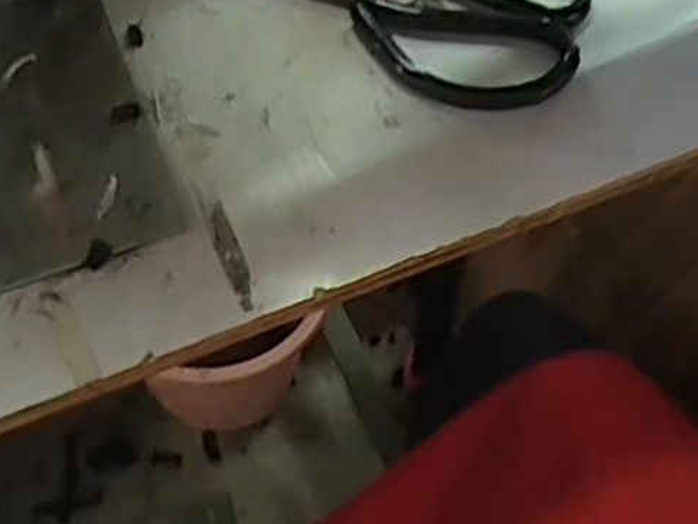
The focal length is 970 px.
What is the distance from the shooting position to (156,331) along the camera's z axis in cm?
35.7

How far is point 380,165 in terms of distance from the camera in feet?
1.296

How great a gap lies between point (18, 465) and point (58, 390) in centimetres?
71.3

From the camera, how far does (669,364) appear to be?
0.611 meters

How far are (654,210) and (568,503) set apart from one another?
0.644ft

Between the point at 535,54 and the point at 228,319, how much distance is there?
6.91 inches

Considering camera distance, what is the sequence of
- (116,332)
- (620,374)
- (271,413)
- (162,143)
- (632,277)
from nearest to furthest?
(116,332), (162,143), (620,374), (632,277), (271,413)

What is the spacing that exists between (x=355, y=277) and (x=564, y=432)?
0.624ft

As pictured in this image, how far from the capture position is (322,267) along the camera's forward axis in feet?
1.219

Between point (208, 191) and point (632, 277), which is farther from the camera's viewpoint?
point (632, 277)

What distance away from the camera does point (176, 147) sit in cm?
39.4

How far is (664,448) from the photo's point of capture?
0.492 metres

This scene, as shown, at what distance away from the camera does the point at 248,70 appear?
0.416 m

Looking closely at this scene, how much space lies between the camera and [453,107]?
411mm

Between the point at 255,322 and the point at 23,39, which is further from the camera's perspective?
the point at 23,39

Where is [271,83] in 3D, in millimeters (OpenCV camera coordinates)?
(-33, -76, 412)

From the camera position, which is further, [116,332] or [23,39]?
[23,39]

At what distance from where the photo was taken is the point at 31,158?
1.270ft

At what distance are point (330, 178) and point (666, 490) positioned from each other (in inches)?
9.10

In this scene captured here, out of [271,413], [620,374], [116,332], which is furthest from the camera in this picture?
[271,413]

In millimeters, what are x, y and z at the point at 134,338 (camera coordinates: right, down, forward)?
(-79, 28, 355)

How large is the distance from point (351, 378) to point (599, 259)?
1.164 feet

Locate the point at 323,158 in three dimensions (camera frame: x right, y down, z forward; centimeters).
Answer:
(-1.0, -4.2, 39.4)
